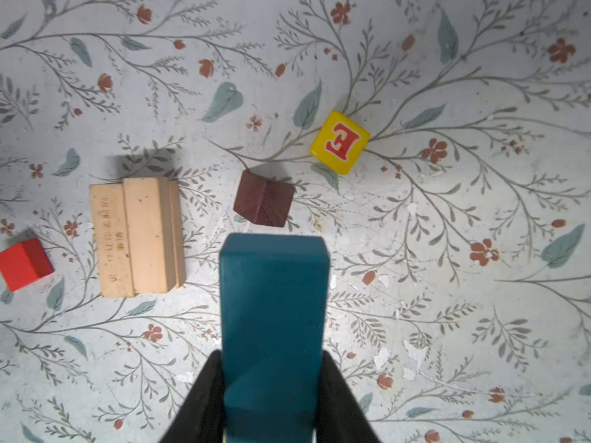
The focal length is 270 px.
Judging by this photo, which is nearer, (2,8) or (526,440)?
(2,8)

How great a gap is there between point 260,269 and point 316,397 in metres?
0.043

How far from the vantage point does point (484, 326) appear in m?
0.211

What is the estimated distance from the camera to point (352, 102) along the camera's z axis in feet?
0.610

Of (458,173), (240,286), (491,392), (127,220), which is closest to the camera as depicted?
(240,286)

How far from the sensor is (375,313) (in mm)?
210

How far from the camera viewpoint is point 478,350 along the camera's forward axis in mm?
214

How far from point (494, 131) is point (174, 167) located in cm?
22.4

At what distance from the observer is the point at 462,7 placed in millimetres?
177

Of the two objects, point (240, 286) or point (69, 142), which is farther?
point (69, 142)

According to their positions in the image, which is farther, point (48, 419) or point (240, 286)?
point (48, 419)

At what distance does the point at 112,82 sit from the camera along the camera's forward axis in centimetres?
18.3

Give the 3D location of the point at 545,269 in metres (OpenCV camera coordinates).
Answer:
(0.172, 0.031, 0.204)

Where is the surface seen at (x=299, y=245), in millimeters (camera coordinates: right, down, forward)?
(1, 6, 76)

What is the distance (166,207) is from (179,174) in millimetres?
30

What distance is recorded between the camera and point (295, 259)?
0.230 ft

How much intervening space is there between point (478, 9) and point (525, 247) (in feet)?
0.494

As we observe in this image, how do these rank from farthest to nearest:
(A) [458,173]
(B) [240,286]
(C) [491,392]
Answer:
(C) [491,392], (A) [458,173], (B) [240,286]

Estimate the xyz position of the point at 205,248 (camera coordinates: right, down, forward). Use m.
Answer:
(-0.070, 0.019, 0.203)

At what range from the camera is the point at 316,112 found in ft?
0.613

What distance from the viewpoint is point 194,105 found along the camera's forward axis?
7.32 inches

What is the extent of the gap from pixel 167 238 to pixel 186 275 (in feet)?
0.131

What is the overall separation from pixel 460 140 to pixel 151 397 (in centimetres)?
30.7
